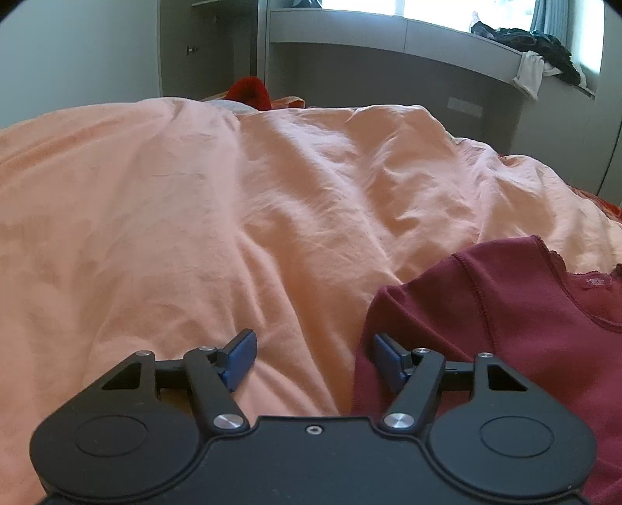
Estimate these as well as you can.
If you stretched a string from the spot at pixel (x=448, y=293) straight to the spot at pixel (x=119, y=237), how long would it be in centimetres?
24
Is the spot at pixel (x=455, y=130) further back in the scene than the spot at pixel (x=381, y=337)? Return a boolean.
True
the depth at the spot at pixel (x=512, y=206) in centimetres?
26
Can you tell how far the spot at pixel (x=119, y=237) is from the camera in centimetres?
17
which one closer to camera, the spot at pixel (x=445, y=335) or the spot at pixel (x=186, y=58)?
spot at pixel (x=445, y=335)
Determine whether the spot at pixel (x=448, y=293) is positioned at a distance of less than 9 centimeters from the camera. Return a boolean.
False
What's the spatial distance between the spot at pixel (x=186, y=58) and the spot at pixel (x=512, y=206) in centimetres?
190
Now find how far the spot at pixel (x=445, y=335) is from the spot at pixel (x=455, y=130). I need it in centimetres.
208
